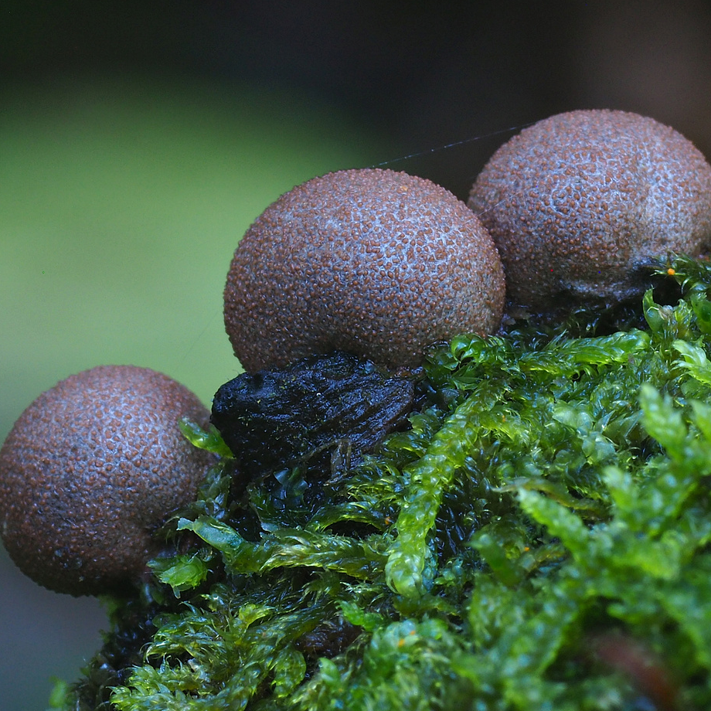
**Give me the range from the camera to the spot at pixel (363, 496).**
It's roughly 4.0 cm from the lens.

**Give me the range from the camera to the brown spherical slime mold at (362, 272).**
It's roughly 4.1 cm from the lens.

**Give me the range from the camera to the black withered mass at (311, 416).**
It's roughly 4.2 cm from the lens.

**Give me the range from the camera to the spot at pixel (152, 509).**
It's roughly 4.4 cm from the lens.

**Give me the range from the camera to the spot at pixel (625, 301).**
It's roughly 4.6 cm from the lens.

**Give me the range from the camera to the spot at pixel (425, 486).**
It's roughly 3.8 cm from the lens.

